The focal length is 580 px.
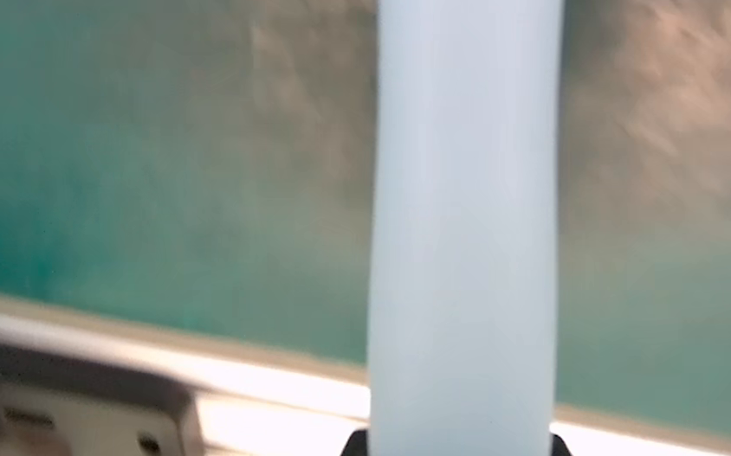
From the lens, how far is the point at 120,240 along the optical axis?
5.67 inches

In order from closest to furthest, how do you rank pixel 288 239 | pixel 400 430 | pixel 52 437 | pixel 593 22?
pixel 400 430
pixel 593 22
pixel 288 239
pixel 52 437

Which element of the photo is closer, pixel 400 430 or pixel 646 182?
pixel 400 430

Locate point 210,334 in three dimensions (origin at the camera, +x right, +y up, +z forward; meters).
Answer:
(-0.039, -0.024, 0.161)

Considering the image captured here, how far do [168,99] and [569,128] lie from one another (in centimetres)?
7.7

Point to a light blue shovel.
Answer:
(465,158)

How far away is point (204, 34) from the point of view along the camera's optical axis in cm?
10.5

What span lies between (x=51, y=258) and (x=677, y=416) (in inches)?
6.32

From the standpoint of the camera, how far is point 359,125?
0.111 meters

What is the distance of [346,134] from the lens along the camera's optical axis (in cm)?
11.3

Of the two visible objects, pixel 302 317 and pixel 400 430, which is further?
pixel 302 317

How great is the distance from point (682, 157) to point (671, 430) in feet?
0.271

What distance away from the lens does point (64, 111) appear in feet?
0.403

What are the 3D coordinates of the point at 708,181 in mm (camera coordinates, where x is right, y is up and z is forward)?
(65, 8, 104)

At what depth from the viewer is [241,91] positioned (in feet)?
0.365

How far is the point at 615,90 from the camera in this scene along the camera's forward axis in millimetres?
96

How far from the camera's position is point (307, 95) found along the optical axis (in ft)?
0.357

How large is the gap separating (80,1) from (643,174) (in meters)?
0.107
